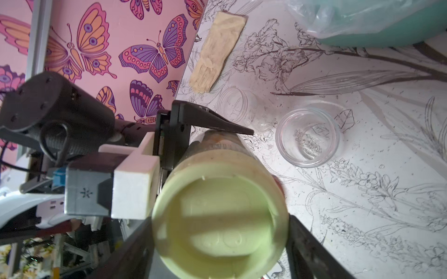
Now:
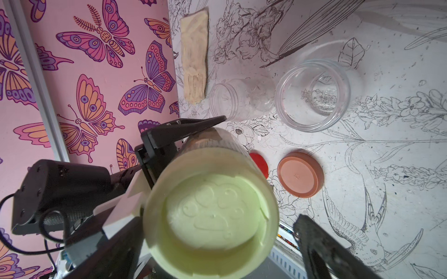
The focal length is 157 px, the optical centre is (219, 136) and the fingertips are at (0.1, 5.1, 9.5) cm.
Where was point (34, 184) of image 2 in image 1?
[39, 94]
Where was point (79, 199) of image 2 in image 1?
[77, 131]
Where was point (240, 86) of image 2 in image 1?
[251, 100]
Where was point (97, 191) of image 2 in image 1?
[97, 130]
